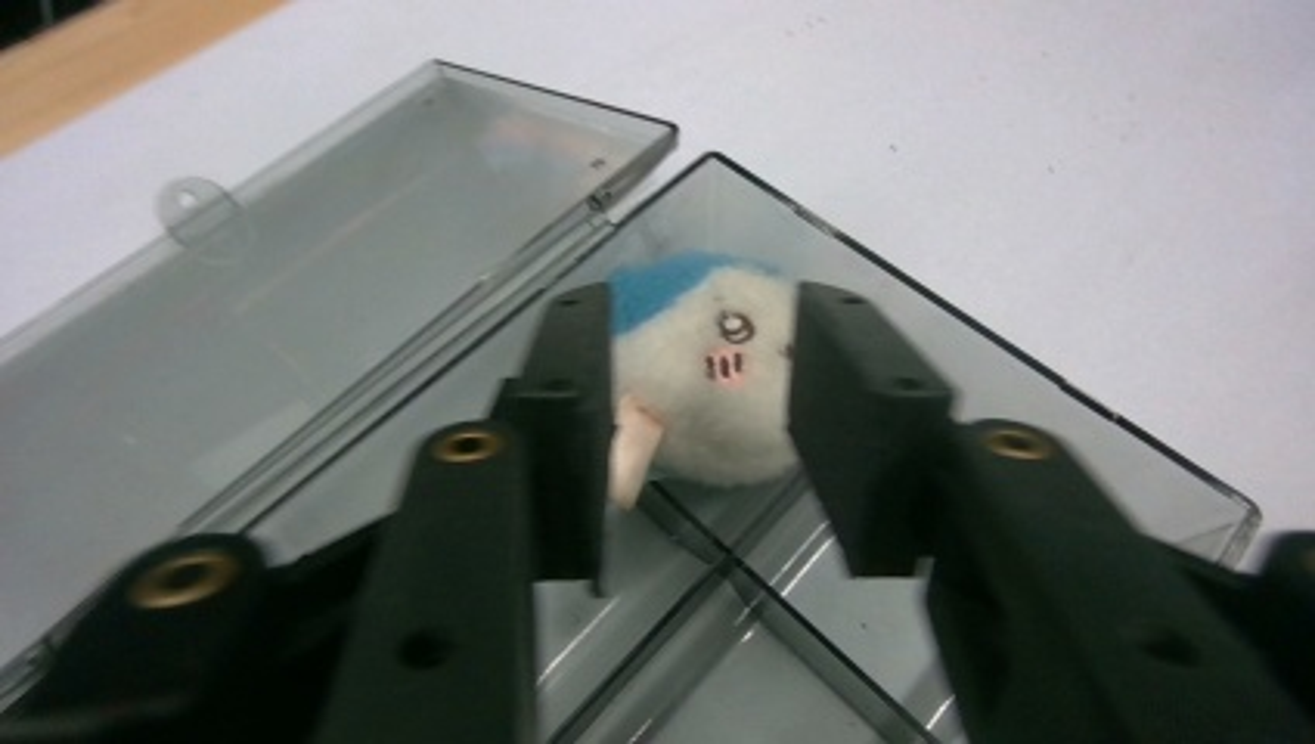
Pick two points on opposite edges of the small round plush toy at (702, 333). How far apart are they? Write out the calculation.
Physical size ≈ 4.9 cm
Opposite edges: (702, 252), (702, 482)
Size in pixels = 482 − 252 = 230 px
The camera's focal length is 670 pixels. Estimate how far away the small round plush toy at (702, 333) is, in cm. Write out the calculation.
Distance = focal length × physical size / size in pixels = 670 × 4.9 / 230 = 14.3 cm
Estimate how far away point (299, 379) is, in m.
0.181
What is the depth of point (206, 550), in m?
0.063
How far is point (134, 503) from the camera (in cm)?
16.5
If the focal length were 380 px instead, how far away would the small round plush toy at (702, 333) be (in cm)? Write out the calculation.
Distance = focal length × physical size / size in pixels = 380 × 4.9 / 230 = 8.1 cm
